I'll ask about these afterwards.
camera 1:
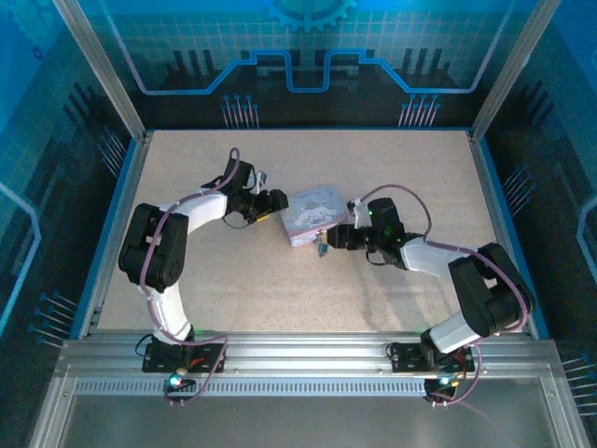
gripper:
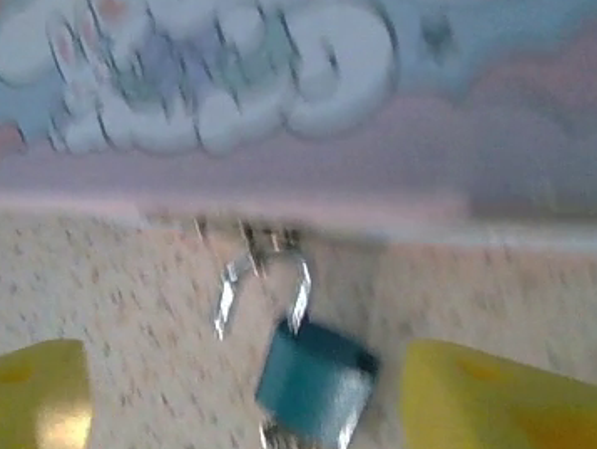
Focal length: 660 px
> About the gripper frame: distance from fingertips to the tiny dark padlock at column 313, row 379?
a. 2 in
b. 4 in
a
